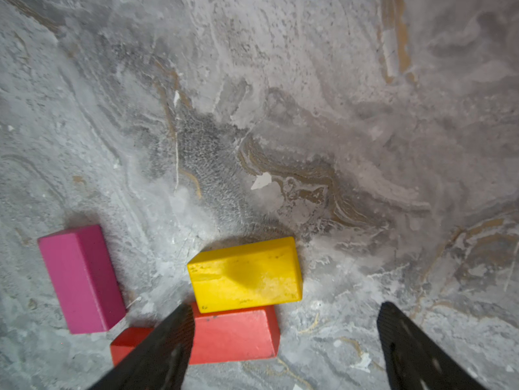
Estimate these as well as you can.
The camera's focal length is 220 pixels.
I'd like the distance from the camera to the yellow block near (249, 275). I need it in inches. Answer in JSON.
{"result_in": 4.4}
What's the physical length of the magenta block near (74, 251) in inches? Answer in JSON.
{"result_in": 2.4}
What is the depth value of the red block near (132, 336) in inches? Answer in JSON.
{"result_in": 5.5}
